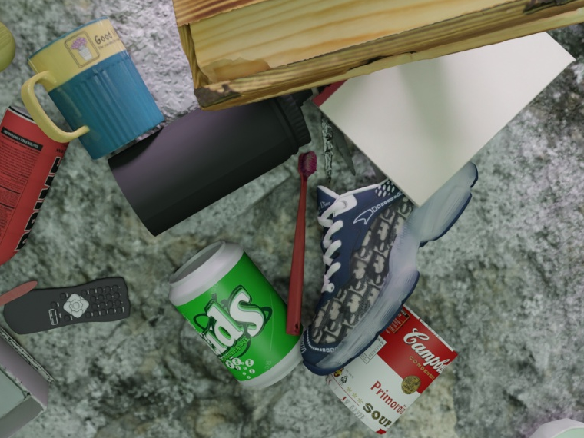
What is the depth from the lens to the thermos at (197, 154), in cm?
67.9
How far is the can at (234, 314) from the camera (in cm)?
71.2
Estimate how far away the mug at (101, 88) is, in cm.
64.2
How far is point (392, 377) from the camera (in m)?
0.710
